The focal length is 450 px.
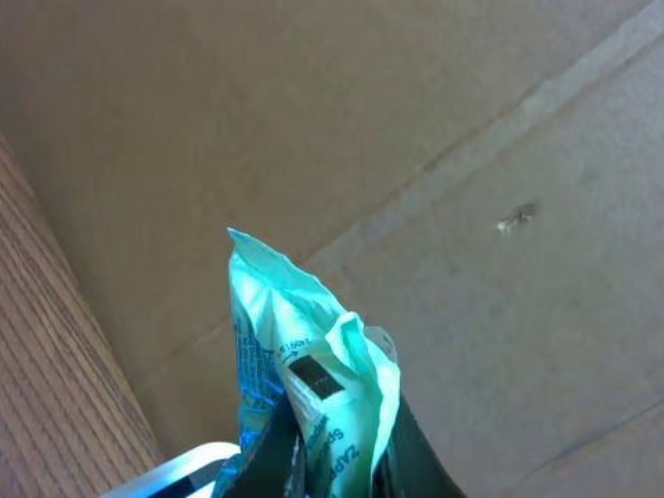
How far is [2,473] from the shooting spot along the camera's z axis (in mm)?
190

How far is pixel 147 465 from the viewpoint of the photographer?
0.805ft

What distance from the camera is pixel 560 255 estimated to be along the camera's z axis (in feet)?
0.666

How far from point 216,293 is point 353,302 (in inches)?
3.28

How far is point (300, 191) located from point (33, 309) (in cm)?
16.2

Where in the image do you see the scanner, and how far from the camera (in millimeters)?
(173, 472), 161 millimeters

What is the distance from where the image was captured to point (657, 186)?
0.191 metres

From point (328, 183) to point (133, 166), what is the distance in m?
0.134

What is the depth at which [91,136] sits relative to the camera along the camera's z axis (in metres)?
0.302

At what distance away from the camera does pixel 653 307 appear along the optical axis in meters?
0.189

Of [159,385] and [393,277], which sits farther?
[159,385]

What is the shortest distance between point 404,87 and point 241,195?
0.109 metres

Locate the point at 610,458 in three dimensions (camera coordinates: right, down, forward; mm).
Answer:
(122, 92, 192)

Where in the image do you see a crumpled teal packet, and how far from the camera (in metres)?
(307, 372), 0.076 metres

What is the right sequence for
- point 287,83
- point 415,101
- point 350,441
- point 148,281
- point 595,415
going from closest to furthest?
point 350,441 < point 595,415 < point 415,101 < point 287,83 < point 148,281

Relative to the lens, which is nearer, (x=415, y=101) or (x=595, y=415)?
(x=595, y=415)

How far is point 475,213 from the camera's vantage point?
217mm

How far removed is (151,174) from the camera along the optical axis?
284mm

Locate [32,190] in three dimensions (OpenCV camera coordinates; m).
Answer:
(-0.204, -0.040, 0.308)
